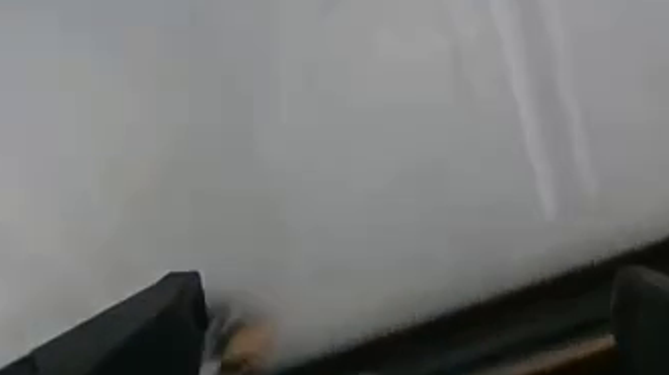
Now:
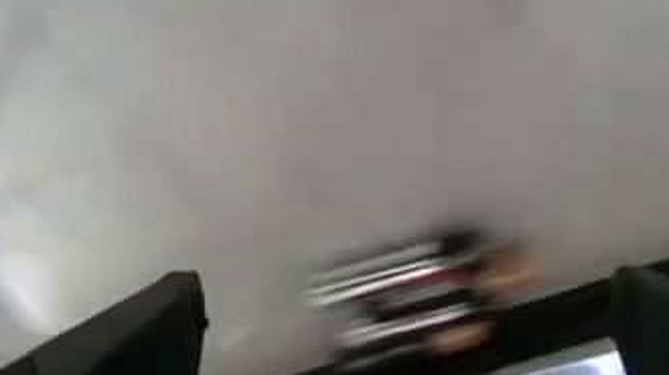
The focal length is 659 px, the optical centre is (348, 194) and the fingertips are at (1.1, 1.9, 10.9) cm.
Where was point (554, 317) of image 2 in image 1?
[314, 371]
